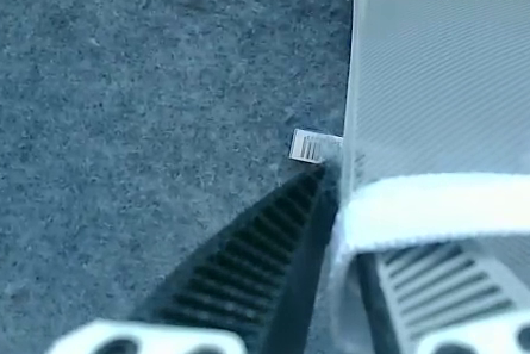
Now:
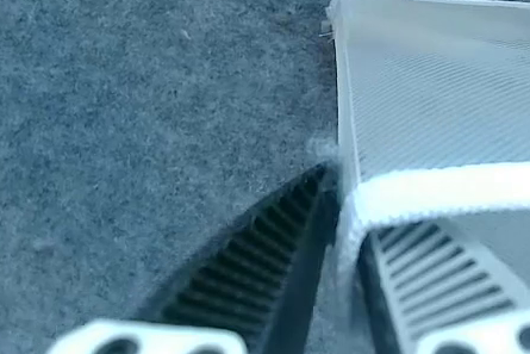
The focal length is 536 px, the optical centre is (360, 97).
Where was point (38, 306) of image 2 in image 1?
[30, 348]
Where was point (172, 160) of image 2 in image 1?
[117, 175]
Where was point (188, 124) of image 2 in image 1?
[123, 135]
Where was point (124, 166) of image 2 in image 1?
[72, 193]
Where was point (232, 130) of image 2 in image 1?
[170, 129]
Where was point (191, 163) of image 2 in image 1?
[137, 174]
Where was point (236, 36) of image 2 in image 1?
[146, 31]
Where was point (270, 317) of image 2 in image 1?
on the gripper
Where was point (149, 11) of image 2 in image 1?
[51, 28]
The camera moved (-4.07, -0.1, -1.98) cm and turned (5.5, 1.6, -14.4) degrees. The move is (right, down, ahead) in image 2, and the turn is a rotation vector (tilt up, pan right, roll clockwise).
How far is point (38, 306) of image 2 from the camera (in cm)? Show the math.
In image 1: (30, 348)
Lens distortion: small
With the camera's turn undone = (30, 348) rotated by (-5.5, -1.6, 14.4) degrees = (-69, 319)
Parallax in x = -69 - 38 = -107 px
Pixels from centre = -69 - 360 = -429 px
Depth = (focal length * move right - pixels from centre * move ahead) / parallax = (536 * (-4.07) - (-429) * (-1.98)) / (-107) = (-2181.52 - 849.42) / (-107) = -3030.94 / (-107) = 28.3 cm
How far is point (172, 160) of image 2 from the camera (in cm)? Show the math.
In image 1: (117, 175)
Lens distortion: small
With the camera's turn undone = (117, 175) rotated by (-5.5, -1.6, 14.4) degrees = (77, 162)
Parallax in x = 77 - 172 = -95 px
Pixels from centre = 77 - 360 = -283 px
Depth = (focal length * move right - pixels from centre * move ahead) / parallax = (536 * (-4.07) - (-283) * (-1.98)) / (-95) = (-2181.52 - 560.34) / (-95) = -2741.86 / (-95) = 28.9 cm
